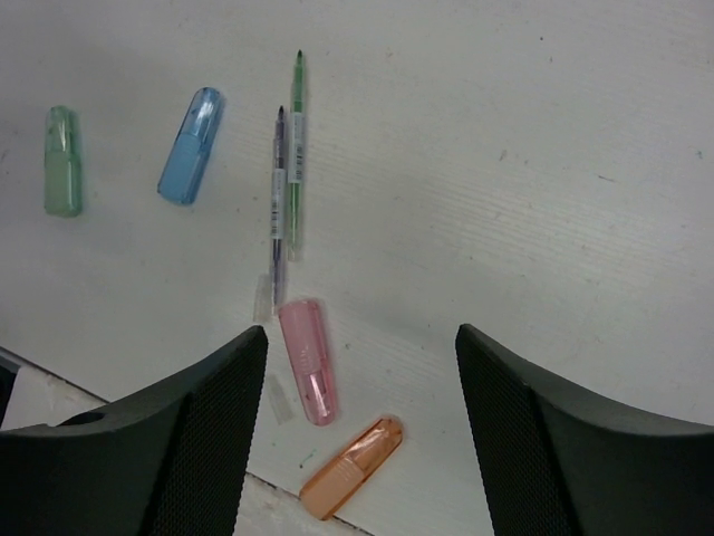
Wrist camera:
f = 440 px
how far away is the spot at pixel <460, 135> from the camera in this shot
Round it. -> 28 centimetres from the camera.
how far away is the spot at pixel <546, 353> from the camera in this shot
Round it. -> 27 centimetres from the camera.
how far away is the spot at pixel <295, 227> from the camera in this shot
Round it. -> 30 centimetres from the camera.
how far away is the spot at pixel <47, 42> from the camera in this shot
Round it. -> 35 centimetres from the camera.
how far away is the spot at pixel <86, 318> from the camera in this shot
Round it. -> 34 centimetres from the camera.
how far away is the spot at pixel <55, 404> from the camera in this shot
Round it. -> 34 centimetres from the camera.
